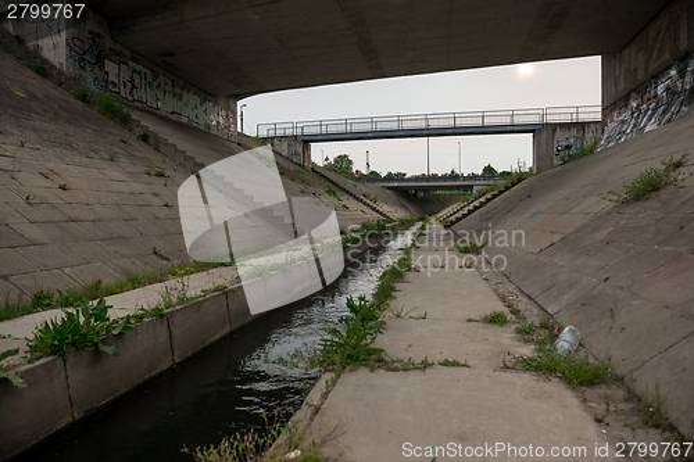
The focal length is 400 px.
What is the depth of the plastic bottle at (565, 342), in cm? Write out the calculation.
Edges: (566, 326), (566, 355)
Physical size ≈ 28.8 cm
Apparent size = 355 − 326 = 29 px
Depth = focal length × physical size / apparent size = 400 × 28.8 / 29 = 397.2 cm
